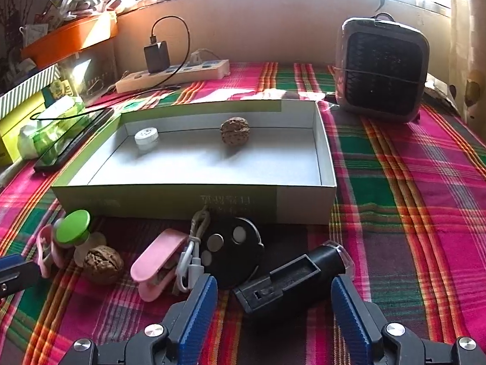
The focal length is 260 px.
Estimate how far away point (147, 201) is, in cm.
17.3
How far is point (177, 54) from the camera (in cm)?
54.2
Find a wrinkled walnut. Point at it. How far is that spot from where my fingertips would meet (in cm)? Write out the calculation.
Where the fingertips would meet: pixel (273, 285), depth ≈ 12.9 cm
Wrinkled walnut: pixel (234, 130), depth ≈ 23.8 cm
Forward = object depth - fingertip depth = 23.8 - 12.9 = 10.9 cm
Right of the fingertips ≈ -3.7 cm
Down from the fingertips ≈ -11.8 cm
Distance = √(forward² + right² + down²) = √(10.9² + (-3.7)² + (-11.8)²) = 16.5 cm
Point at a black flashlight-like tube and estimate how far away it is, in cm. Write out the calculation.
Pixel: (295, 275)
Opposite edges: (285, 263), (307, 306)
Span in the image = √((307 - 285)² + (306 - 263)²) = 48 px
True span ≈ 2.6 cm
Distance from the camera = focal length · true span / span in the image = 260 · 2.6 / 48 = 14.1 cm
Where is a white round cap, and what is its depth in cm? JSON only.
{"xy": [146, 137], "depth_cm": 24.6}
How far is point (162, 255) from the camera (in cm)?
14.1
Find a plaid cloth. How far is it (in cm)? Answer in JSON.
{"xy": [419, 201], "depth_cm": 20.0}
